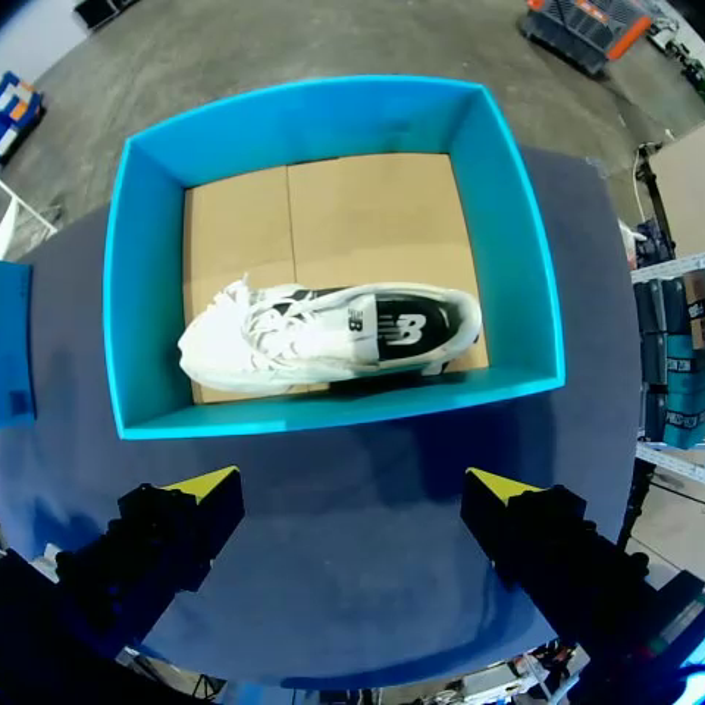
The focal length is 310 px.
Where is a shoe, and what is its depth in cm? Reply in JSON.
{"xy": [260, 341], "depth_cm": 25.2}
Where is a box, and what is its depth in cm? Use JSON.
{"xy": [348, 221], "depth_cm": 33.4}
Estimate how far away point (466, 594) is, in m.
0.354
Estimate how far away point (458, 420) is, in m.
0.346
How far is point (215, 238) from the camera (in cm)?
33.1
